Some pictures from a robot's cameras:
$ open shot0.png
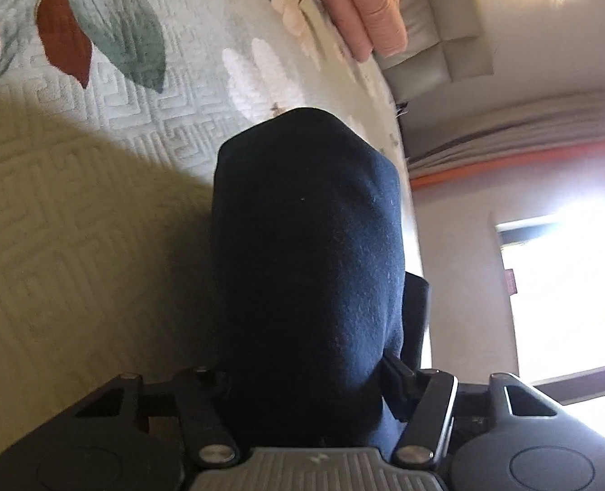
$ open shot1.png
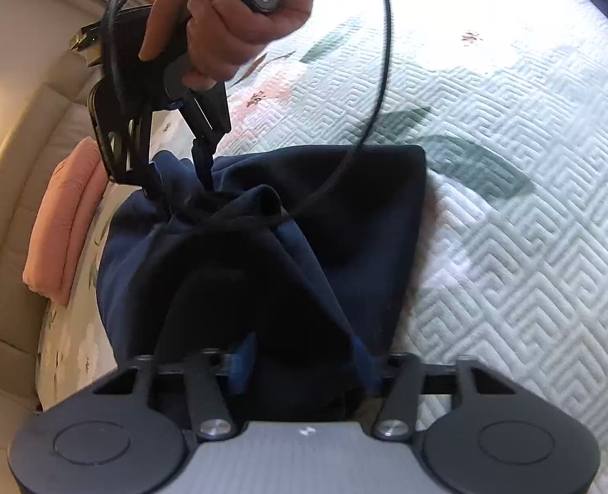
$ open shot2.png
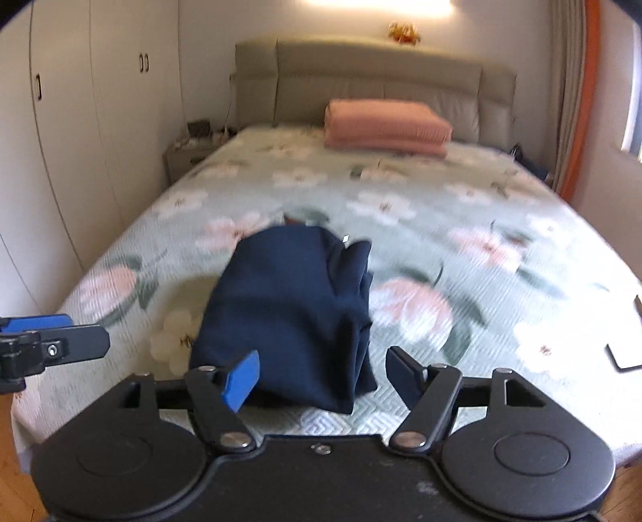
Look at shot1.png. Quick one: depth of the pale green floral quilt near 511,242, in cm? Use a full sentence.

The depth of the pale green floral quilt near 511,242 is 14.6 centimetres.

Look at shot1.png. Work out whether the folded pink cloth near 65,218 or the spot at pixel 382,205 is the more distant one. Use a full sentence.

Of the two, the folded pink cloth near 65,218 and the spot at pixel 382,205, the farther is the folded pink cloth near 65,218.

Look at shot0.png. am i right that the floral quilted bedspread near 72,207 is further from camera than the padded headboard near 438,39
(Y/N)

N

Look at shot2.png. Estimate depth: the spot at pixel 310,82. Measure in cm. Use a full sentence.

Relative to the camera, the spot at pixel 310,82 sits at a depth of 158.1 centimetres.

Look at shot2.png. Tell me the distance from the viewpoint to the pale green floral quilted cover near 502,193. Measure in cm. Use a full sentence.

The pale green floral quilted cover near 502,193 has a depth from the camera of 103.7 centimetres.

